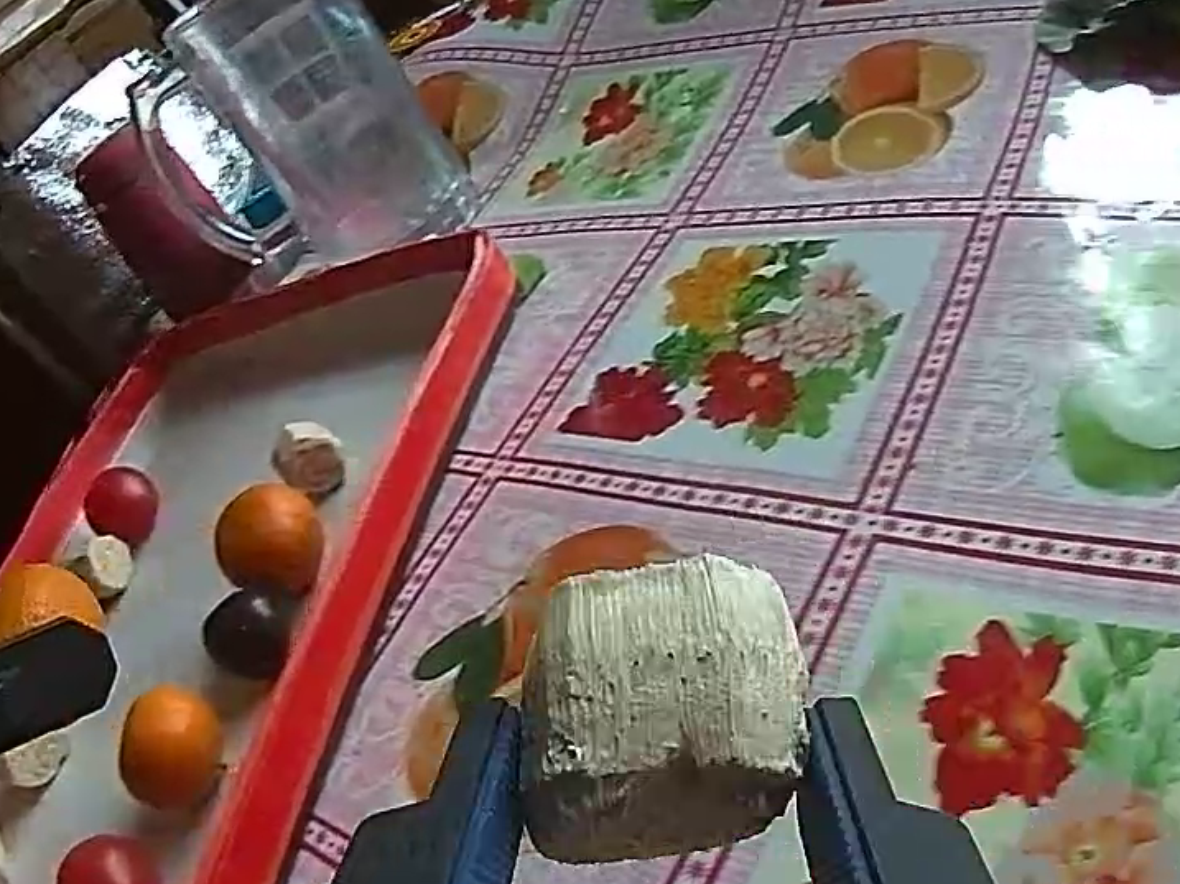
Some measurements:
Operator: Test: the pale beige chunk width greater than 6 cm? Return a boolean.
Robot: false
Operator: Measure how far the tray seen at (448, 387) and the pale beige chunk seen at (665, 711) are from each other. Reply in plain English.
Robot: About 23.0 cm apart.
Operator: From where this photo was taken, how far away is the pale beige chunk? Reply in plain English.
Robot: Close to 10.4 cm.
